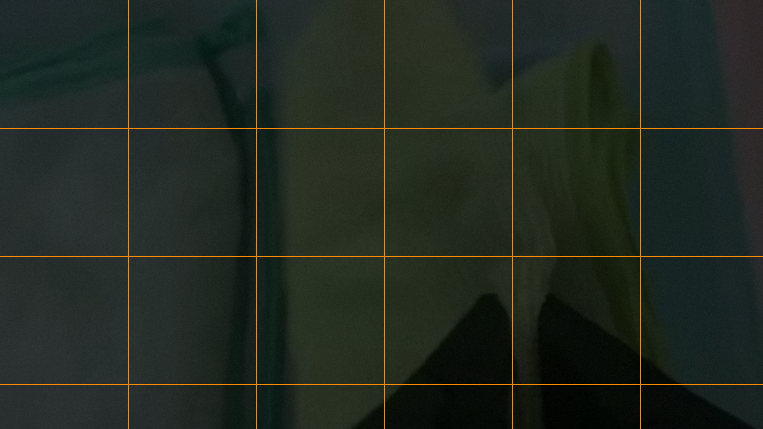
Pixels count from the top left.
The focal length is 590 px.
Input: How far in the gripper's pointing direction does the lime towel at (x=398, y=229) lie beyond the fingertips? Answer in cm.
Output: 1.2
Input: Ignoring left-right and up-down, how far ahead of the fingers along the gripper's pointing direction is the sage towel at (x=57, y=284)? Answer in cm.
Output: 3.0
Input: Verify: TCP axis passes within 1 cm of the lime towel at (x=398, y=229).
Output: No
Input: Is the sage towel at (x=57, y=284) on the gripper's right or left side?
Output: left
